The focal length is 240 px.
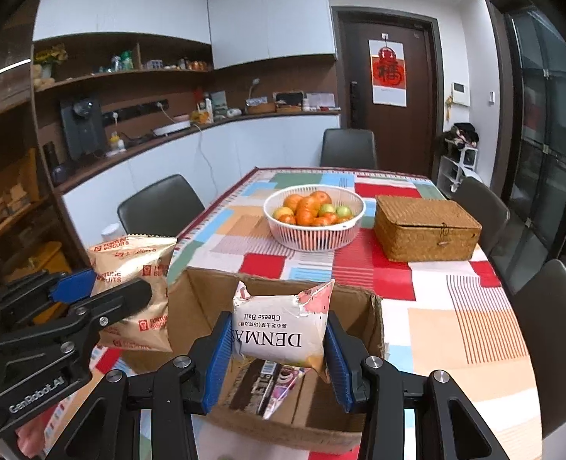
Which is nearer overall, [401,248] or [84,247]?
[401,248]

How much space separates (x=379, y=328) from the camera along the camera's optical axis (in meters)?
0.19

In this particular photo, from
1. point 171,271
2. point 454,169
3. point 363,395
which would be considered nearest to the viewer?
point 363,395

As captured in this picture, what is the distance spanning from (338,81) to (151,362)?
2.25 meters

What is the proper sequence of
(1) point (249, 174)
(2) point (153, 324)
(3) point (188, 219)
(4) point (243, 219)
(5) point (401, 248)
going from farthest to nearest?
(1) point (249, 174), (3) point (188, 219), (4) point (243, 219), (5) point (401, 248), (2) point (153, 324)

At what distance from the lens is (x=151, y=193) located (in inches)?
33.09

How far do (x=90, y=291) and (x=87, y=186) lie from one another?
945 millimetres

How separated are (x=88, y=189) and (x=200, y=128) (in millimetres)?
942

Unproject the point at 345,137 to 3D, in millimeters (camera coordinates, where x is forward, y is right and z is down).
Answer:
(1574, 446, -665)

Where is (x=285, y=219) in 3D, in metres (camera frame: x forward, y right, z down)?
(0.545, 0.007, -0.024)

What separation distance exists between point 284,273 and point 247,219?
0.29m

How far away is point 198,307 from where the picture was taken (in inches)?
12.14

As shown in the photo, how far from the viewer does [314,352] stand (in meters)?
0.09

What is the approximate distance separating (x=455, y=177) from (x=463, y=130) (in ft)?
1.48

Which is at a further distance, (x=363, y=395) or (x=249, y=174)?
(x=249, y=174)

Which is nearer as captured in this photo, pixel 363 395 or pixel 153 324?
pixel 363 395

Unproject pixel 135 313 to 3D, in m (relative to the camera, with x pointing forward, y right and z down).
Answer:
(0.120, -0.091, 0.050)

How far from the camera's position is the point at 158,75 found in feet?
4.39

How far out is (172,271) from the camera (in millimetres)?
515

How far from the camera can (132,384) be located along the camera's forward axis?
0.179ft

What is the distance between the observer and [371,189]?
0.87 m

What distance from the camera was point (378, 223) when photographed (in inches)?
22.27

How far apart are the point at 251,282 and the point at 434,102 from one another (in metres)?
2.42
